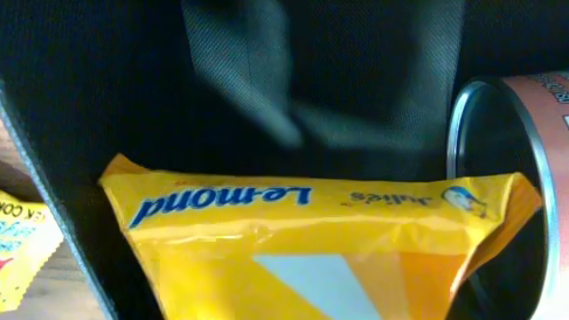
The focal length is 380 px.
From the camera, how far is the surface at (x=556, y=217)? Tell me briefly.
About 2.8 in from the camera.
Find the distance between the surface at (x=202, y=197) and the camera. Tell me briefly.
Roughly 2.5 in.
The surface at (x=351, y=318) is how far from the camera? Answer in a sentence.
That's 2.4 in.
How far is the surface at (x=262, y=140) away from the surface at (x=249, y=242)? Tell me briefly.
Around 3.2 in, point to point.
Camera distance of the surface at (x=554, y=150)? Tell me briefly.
2.9 in or so.
